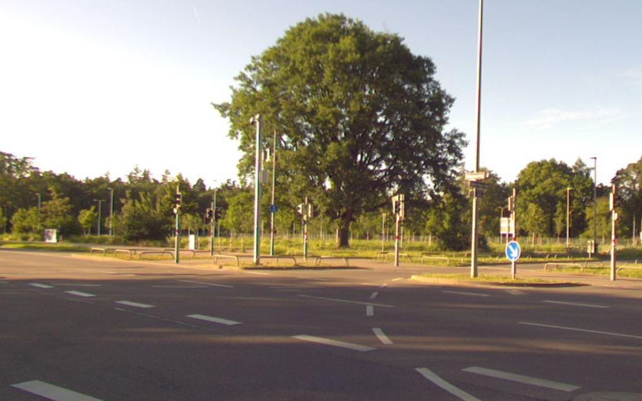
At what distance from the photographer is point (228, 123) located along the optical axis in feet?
189

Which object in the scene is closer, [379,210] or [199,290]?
[199,290]

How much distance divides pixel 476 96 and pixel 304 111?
31437 mm

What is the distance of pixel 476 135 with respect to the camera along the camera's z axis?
1998cm

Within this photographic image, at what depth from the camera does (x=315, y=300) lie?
44.4 ft

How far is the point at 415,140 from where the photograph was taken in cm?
5064

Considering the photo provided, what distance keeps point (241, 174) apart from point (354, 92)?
1352 cm

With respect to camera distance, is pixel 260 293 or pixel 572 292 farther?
pixel 572 292

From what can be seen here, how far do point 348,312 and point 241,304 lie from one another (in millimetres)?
2497

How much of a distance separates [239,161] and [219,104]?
5.18m

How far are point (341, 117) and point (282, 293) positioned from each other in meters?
32.8

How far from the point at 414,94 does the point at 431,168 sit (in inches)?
248

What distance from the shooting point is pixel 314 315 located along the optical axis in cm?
1107

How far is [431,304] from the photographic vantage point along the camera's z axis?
12594 millimetres

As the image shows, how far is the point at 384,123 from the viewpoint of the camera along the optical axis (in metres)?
50.4

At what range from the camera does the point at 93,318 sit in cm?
1087

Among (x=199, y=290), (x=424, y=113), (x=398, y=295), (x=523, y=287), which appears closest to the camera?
(x=398, y=295)

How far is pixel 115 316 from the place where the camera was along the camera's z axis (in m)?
11.2

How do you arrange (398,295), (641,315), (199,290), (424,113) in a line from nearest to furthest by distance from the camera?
(641,315), (398,295), (199,290), (424,113)

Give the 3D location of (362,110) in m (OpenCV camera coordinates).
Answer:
(3.42, -7.09, 50.91)

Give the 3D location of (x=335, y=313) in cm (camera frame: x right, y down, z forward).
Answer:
(29, 194, 1110)

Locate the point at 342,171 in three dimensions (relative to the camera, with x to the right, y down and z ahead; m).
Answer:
(1.70, -2.13, 47.93)

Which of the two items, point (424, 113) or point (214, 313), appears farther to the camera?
point (424, 113)
